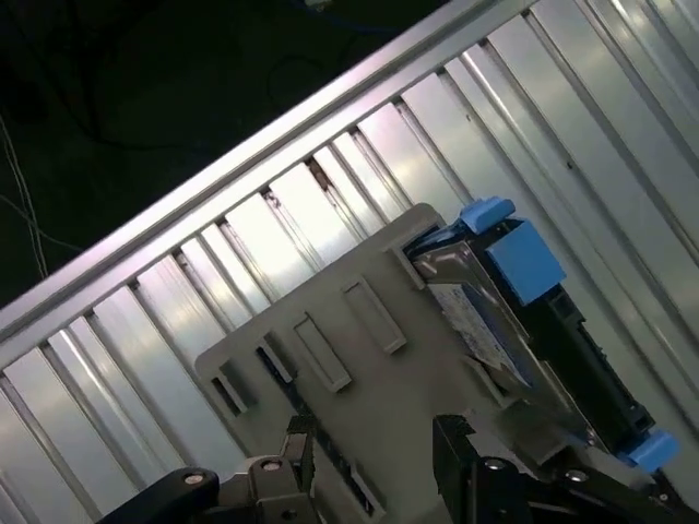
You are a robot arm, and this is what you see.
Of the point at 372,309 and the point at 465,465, the point at 465,465 is higher.
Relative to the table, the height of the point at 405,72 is 0.0 inches.
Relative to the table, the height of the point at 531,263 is 6.3 inches.
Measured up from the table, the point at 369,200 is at 0.0 inches.
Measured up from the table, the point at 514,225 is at 6.0 inches.
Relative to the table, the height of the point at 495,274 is 6.1 inches.
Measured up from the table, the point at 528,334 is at 6.1 inches.
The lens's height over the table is 12.6 inches.
